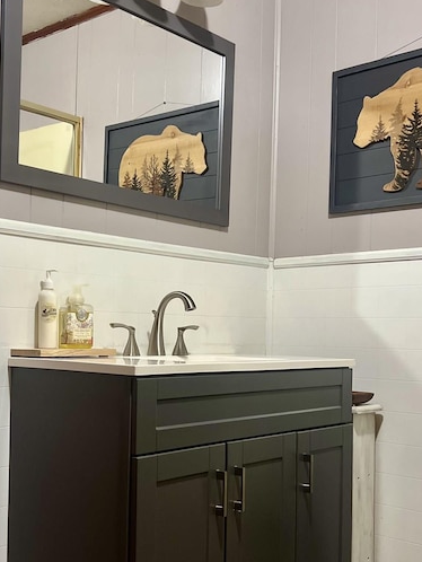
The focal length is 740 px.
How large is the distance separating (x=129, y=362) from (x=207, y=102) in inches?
45.9

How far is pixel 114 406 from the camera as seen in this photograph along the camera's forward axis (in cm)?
168

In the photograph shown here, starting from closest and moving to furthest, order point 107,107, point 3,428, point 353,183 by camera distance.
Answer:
point 3,428, point 107,107, point 353,183

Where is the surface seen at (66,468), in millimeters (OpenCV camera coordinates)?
(-359, 465, 1786)

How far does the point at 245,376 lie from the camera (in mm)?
1954

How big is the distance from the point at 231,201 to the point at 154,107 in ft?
1.64

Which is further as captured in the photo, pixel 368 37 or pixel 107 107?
pixel 368 37

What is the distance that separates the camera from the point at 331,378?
2276mm

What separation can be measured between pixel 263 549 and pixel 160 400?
585 millimetres

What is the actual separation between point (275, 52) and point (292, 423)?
161cm

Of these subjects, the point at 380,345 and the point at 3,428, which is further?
the point at 380,345

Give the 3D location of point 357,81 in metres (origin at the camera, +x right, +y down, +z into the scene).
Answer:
(0.53, -0.72, 2.77)

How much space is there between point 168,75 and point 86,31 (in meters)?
0.37

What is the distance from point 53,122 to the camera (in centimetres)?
214

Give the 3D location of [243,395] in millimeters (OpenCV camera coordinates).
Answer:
(86, 306, 1949)

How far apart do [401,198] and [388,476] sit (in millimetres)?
966

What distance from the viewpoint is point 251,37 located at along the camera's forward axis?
9.50 feet

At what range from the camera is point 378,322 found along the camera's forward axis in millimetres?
2602

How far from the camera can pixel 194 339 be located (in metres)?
2.56

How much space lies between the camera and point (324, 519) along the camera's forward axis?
7.22 feet

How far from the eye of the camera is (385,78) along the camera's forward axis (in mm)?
2684

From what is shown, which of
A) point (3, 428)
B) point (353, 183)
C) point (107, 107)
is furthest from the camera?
point (353, 183)
